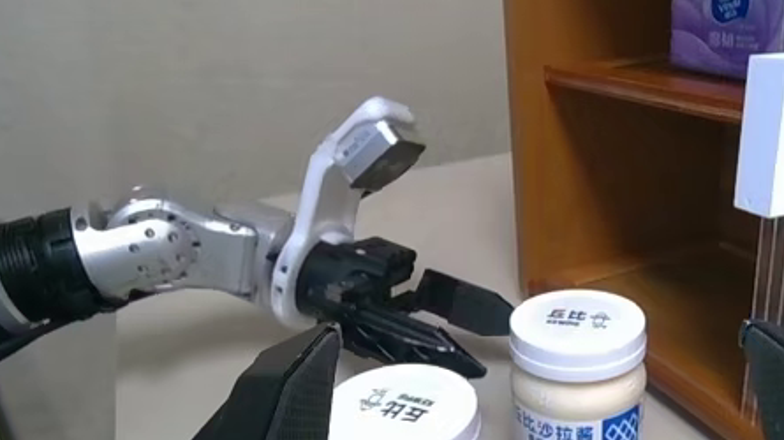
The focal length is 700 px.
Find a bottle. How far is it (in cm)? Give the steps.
Position in the image: (578, 340)
Endpoints: (513, 411), (642, 411)
Size in the image = 642 - 513 = 129 px
Physical size ~ 5.1 cm
Depth = focal length * physical size / size in the image = 700 * 5.1 / 129 = 27.7 cm
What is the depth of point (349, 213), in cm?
38.1
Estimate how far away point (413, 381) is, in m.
0.24
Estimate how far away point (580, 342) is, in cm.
25.9
